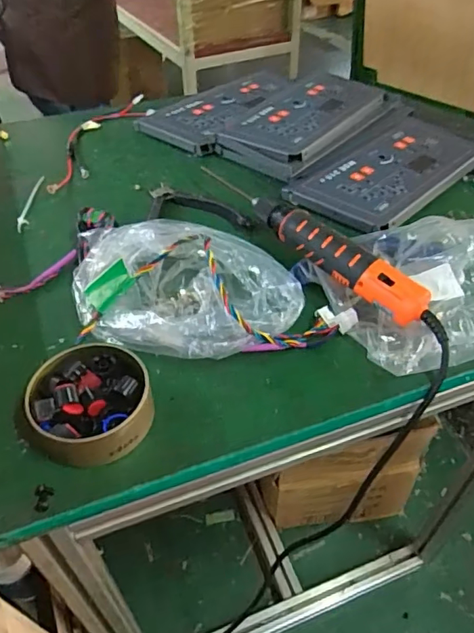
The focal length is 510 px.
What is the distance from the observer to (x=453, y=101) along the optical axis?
1420 millimetres

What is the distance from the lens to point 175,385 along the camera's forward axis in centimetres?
45.7

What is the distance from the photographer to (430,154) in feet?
2.307

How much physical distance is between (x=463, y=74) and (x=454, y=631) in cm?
133.0

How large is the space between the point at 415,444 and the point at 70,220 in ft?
2.238

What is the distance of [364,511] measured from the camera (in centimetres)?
105.5

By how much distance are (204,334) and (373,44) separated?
1.411 m

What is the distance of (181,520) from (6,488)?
74.3cm

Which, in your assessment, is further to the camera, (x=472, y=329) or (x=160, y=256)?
(x=160, y=256)

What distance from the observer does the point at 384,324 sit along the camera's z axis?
49.8 centimetres

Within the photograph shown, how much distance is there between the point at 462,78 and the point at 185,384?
1341 mm

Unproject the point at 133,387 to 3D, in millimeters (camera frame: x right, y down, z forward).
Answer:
(-87, 59, 424)

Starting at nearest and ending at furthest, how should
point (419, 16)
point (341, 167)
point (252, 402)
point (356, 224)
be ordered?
point (252, 402), point (356, 224), point (341, 167), point (419, 16)

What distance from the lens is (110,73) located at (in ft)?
5.301

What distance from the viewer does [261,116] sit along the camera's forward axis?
75.5 centimetres

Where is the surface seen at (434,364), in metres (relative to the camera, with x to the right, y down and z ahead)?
(0.181, 0.044, 0.463)

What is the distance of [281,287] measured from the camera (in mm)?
507

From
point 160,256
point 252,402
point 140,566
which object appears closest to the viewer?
point 252,402

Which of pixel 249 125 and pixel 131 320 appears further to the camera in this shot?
pixel 249 125

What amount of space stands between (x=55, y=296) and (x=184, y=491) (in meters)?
0.256

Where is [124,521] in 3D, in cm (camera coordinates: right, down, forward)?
(-9.3, 16.8, 41.6)

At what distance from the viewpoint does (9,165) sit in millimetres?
768

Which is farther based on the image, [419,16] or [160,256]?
[419,16]
